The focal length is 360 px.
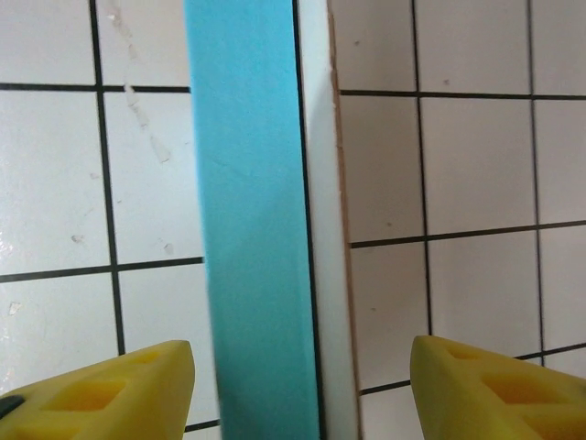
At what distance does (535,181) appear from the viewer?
27.6 centimetres

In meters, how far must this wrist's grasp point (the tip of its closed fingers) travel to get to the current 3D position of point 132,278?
0.145

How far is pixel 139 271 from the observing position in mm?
205

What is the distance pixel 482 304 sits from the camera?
266 millimetres

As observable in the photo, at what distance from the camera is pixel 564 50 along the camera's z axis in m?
0.280

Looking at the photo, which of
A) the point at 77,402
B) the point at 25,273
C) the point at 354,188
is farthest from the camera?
the point at 354,188

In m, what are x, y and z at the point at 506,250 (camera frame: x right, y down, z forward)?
(0.161, 0.020, 0.270)

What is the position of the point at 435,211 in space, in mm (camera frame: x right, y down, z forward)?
(100, -9, 254)

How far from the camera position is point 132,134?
0.203 meters

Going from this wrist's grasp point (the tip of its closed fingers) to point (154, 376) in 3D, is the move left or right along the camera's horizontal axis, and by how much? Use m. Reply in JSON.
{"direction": "left", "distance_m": 0.030}

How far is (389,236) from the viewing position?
0.804 ft

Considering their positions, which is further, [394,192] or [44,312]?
[394,192]

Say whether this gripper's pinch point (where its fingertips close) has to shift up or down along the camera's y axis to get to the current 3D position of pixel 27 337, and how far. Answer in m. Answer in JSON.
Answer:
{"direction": "down", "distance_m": 0.026}

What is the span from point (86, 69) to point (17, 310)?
135mm

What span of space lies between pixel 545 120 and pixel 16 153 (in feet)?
1.165

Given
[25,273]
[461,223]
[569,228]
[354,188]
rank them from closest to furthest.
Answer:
[25,273], [354,188], [461,223], [569,228]

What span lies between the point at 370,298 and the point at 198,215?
4.89 inches

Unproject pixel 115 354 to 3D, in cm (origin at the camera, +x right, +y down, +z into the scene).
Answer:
(-10.0, 7.4, 20.3)

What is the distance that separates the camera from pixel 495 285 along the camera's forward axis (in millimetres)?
269

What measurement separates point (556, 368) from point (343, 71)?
11.08 inches

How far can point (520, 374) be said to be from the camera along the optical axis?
0.227 ft

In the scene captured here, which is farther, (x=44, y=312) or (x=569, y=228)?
(x=569, y=228)

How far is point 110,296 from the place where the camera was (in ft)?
0.661

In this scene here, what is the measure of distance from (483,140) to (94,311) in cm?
28.0

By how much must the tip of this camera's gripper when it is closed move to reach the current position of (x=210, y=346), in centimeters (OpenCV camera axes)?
(-5.1, 3.9, 12.3)

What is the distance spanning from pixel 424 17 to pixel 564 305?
24.6 centimetres

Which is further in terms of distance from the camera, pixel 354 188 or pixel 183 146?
pixel 354 188
